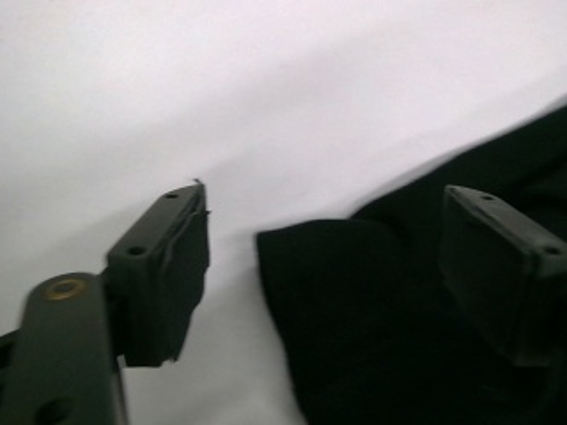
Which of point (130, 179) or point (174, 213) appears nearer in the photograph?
point (174, 213)

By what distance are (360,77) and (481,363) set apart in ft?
0.35

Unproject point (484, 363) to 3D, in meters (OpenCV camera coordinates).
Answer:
(0.059, 0.045, 0.110)

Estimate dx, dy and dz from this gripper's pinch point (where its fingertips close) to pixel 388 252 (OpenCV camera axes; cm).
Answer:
(1.8, 1.0, 0.8)

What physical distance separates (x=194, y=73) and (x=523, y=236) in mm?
119

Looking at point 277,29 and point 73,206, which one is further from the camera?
point 277,29

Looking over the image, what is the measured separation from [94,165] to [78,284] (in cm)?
7.2

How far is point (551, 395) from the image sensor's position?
0.10m

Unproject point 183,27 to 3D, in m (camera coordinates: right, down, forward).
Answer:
(-0.038, -0.070, 0.146)

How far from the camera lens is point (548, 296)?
69 millimetres

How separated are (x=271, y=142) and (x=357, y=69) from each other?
4.6cm

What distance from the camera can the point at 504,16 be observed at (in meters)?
0.16

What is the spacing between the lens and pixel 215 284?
0.13 m

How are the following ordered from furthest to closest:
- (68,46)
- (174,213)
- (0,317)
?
1. (68,46)
2. (0,317)
3. (174,213)

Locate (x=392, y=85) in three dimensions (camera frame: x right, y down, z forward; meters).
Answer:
(0.043, -0.049, 0.148)

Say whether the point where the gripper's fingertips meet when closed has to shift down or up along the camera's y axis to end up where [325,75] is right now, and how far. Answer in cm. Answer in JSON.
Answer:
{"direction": "up", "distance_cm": 5.5}

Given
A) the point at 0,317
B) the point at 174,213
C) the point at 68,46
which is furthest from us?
the point at 68,46

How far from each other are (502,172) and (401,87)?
50 millimetres

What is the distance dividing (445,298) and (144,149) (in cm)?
11.1

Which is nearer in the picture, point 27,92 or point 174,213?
point 174,213

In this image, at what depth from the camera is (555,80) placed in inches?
6.09

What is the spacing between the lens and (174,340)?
3.09 inches

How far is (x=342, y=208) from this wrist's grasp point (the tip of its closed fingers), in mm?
25

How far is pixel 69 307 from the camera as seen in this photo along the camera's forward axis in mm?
66

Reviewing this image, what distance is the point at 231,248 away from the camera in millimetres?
129

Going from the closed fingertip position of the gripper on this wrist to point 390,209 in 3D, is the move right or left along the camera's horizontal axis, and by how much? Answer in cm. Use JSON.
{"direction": "right", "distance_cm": 2.1}

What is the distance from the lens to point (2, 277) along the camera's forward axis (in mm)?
122
